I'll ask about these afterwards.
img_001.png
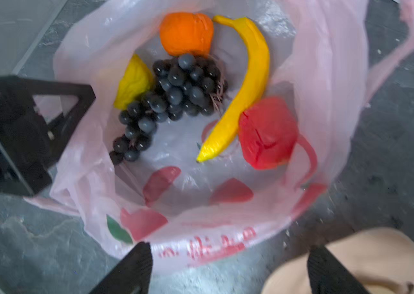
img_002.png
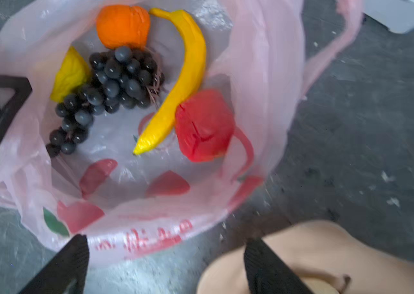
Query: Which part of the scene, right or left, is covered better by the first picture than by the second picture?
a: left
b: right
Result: a: left
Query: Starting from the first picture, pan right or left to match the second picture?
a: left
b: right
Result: b: right
